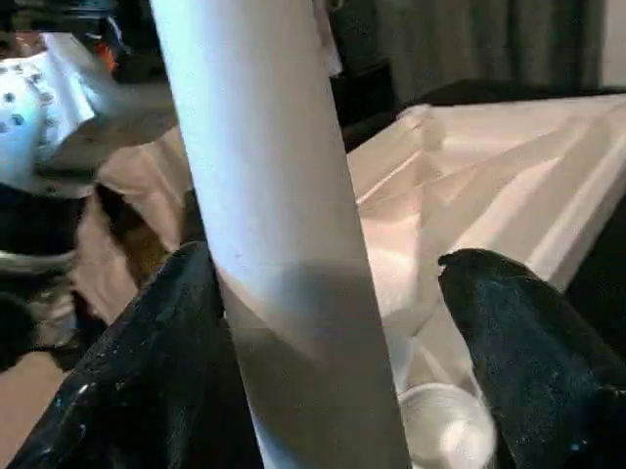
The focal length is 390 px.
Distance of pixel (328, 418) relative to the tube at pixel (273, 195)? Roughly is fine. 5 centimeters
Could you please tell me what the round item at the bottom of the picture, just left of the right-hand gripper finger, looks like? A translucent whitish round container or lid
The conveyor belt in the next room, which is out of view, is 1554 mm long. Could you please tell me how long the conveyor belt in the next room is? The conveyor belt in the next room is 1554 mm long.
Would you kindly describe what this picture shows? A close-up view between two dark gripper fingers shows a large white cylinder in front of a pale, creased sheet or tray-like surface, with blurry robotic-looking equipment at the left.
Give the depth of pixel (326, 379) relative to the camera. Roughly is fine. 8 centimeters
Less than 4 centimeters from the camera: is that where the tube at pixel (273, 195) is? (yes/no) no
